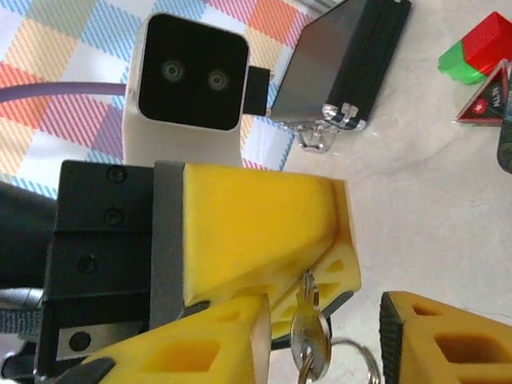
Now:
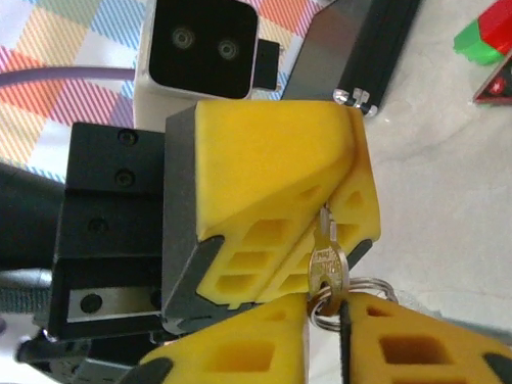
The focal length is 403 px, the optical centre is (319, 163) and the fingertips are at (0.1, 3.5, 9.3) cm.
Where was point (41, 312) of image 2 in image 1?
[29, 330]
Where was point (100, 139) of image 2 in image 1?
[89, 178]
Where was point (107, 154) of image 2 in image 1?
[97, 193]
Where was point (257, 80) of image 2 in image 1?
[246, 107]
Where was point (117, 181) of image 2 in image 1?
[105, 219]
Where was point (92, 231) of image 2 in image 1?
[81, 270]
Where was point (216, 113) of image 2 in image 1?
[203, 179]
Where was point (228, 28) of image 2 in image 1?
[218, 58]
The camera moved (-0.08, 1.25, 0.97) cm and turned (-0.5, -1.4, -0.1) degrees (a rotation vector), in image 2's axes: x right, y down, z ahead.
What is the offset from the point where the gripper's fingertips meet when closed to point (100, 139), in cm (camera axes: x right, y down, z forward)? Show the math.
In image 1: (89, 178)
Lens distortion: small
Without the rotation = (89, 178) rotated by (0.5, 1.4, 0.1) degrees = (102, 174)
Shift in y = 174 - 139 = 35 px
Pixels from centre = 174 - 163 = 11 px
Depth = (focal length * move down - pixels from centre * move ahead) / shift = (403 * 1.25 - 11 * 0.97) / 35 = (503.75 - 10.67) / 35 = 493.08 / 35 = 14.1 cm
Right of the camera = (x - centre x) * depth / focal length = (100 - 319) * 14.1 / 403 = -7.7 cm
Down from the camera = (y - centre y) * depth / focal length = (139 - 163) * 14.1 / 403 = -0.8 cm
Offset = (right, down, depth) - fingertips = (-7.7, -0.8, 14.1) - (0.1, 3.5, 9.3) = (-7.8, -4.3, 4.8) cm
Would the fingertips close on that exact spot? no
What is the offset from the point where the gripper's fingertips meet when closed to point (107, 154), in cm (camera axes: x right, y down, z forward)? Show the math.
In image 1: (97, 193)
Lens distortion: small
Without the rotation = (97, 193) rotated by (0.5, 1.4, 0.1) degrees = (110, 189)
Shift in y = 189 - 154 = 35 px
Pixels from centre = 189 - 163 = 26 px
Depth = (focal length * move down - pixels from centre * move ahead) / shift = (403 * 1.25 - 26 * 0.97) / 35 = (503.75 - 25.22) / 35 = 478.53 / 35 = 13.7 cm
Right of the camera = (x - centre x) * depth / focal length = (107 - 319) * 13.7 / 403 = -7.2 cm
Down from the camera = (y - centre y) * depth / focal length = (154 - 163) * 13.7 / 403 = -0.3 cm
Offset = (right, down, depth) - fingertips = (-7.2, -0.3, 13.7) - (0.1, 3.5, 9.3) = (-7.3, -3.8, 4.4) cm
Would the fingertips close on that exact spot? no
